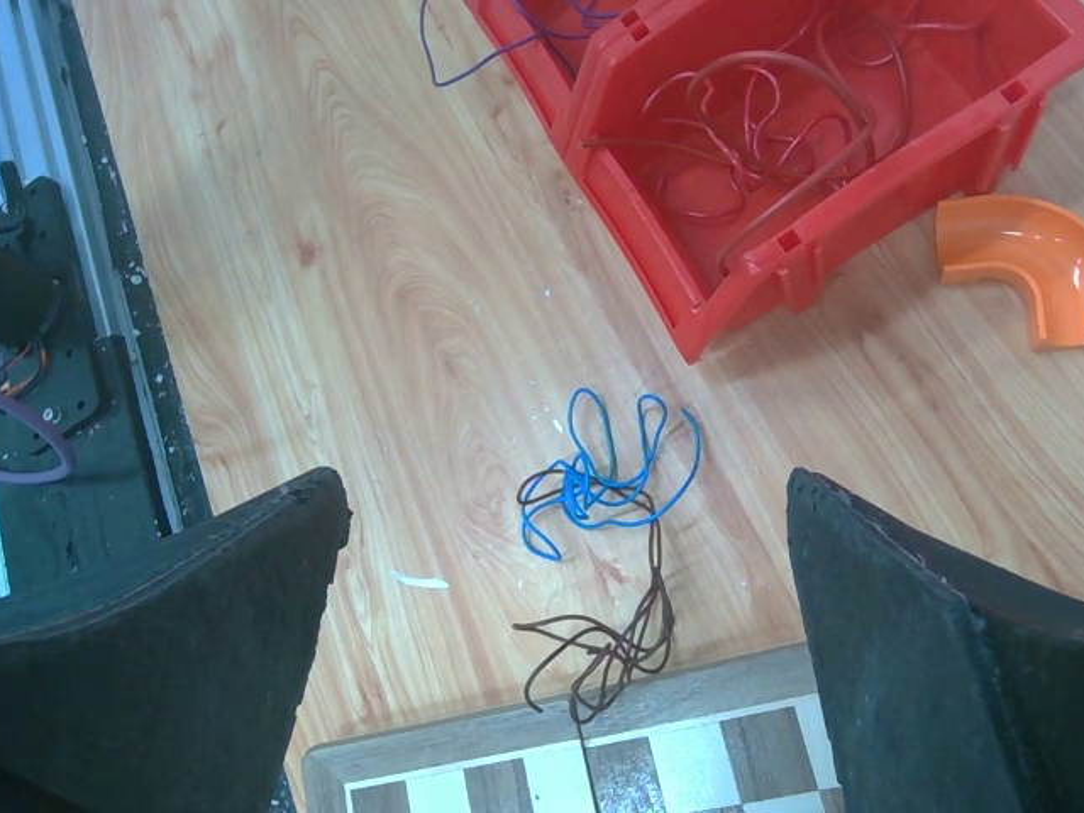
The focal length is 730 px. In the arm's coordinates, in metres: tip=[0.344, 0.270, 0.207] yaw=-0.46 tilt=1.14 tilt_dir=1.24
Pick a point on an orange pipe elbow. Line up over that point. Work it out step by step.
Orange pipe elbow: at (1010, 237)
Where the gripper would land: (699, 539)
Error right in the image ~ 0.137 m
Error up in the image ~ 0.118 m
Image right, in the arm's axes = (cos(yaw), sin(yaw)) = (cos(-0.46), sin(-0.46)) = (0.896, -0.444)
Image up, in the arm's axes = (-sin(yaw), cos(yaw)) = (0.444, 0.896)
Move = error right * image right + error up * image up = 0.137 * (0.896, -0.444) + 0.118 * (0.444, 0.896) = (0.175, 0.045) m
New position = tip + move = (0.344, 0.270) + (0.175, 0.045) = (0.519, 0.315) m
Length of the move = sqrt(0.175**2 + 0.045**2) = 0.181 m
Lined up before moving (within 0.02 m)? 0.181 >= 0.02, so no
